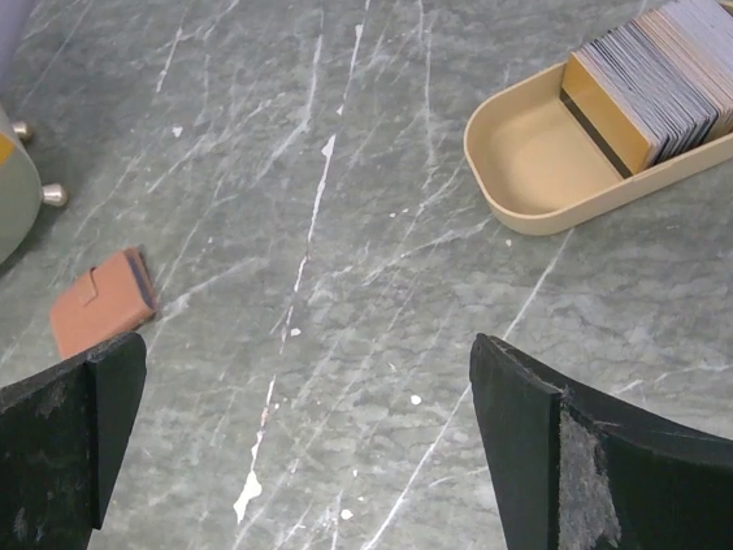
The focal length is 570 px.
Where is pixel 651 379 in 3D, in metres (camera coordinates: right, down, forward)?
(0.176, 0.065, 0.362)

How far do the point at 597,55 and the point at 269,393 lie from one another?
1.097 ft

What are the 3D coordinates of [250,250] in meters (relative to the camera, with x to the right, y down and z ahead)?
(-0.104, -0.022, 0.492)

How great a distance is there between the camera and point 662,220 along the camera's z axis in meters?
0.387

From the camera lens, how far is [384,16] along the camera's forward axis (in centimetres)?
51.5

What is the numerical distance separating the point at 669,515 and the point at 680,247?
1.174 feet

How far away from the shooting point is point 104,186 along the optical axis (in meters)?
0.579

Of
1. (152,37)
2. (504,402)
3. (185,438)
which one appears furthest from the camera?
(152,37)

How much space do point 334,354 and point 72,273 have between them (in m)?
0.310

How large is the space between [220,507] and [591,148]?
1.265 feet

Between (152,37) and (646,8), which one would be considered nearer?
(646,8)

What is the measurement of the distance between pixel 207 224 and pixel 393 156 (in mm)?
183

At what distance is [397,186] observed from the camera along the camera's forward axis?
46.0cm

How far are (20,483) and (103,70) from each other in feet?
2.172

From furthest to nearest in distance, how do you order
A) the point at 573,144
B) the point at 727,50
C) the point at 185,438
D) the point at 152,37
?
the point at 152,37, the point at 185,438, the point at 573,144, the point at 727,50

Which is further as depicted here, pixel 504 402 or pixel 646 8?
pixel 646 8

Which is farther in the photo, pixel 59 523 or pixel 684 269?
pixel 684 269

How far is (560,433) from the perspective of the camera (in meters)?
0.094

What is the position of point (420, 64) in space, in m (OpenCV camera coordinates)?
(0.045, -0.180, 0.487)

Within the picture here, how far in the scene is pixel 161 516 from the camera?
0.447 metres

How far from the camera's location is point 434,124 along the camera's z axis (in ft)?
1.526

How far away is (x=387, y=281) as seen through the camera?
440 mm

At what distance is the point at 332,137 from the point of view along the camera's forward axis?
0.496m
